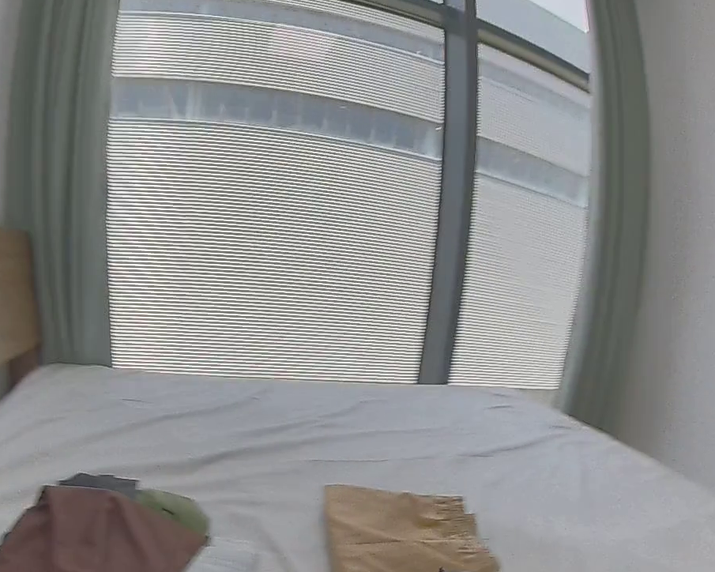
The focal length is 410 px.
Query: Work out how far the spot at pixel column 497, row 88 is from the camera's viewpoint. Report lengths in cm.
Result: It's about 190.0 centimeters away.
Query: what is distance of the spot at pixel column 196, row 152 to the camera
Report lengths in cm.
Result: I'd say 146.7 centimeters.
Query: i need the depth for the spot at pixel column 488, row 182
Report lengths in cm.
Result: About 186.3 centimeters from the camera.
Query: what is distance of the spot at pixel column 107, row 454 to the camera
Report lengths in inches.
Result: Approximately 25.5 inches.
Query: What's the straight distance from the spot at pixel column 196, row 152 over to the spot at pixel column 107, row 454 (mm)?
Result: About 1183 millimeters.
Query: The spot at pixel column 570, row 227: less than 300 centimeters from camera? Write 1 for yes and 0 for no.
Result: 1
